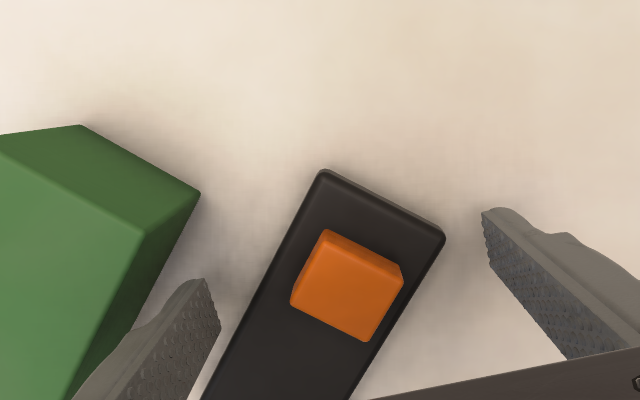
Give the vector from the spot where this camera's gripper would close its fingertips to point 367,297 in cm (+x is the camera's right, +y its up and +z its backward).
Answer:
(0.8, -0.8, 1.0)

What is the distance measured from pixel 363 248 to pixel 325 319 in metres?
0.031

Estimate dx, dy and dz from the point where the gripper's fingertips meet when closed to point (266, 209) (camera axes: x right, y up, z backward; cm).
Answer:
(-3.4, 2.5, -1.9)

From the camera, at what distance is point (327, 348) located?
20.0 cm

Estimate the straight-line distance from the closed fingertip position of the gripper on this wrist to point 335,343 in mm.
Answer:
37

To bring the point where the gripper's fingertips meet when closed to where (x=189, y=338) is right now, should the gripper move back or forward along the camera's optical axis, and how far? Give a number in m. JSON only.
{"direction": "back", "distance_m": 0.023}

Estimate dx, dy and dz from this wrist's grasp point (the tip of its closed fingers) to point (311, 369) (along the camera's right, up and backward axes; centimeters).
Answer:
(-1.4, -4.6, -1.9)

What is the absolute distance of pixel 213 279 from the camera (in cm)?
21.1

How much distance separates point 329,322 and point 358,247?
3.1 cm

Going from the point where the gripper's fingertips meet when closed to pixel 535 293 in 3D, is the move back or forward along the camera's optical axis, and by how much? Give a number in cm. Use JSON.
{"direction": "back", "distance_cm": 5.4}

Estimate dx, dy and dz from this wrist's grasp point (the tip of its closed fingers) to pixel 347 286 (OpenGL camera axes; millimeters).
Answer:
(0, -4, 10)

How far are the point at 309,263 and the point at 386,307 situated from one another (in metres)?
0.034

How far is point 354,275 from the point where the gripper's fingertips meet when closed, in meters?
0.012

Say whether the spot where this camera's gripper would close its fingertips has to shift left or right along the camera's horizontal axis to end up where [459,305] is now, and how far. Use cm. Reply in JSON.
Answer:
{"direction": "right", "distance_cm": 5.3}

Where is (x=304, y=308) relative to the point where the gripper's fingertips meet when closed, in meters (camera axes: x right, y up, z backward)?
(-0.016, -0.013, 0.007)

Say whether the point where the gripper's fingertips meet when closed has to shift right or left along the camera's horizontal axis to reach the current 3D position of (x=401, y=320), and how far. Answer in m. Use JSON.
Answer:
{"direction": "right", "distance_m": 0.027}

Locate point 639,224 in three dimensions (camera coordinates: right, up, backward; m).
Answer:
(0.135, -0.010, -0.195)

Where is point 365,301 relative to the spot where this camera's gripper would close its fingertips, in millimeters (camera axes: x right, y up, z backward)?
(7, -9, 9)

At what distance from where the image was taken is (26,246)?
5.77 inches

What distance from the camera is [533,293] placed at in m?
0.133
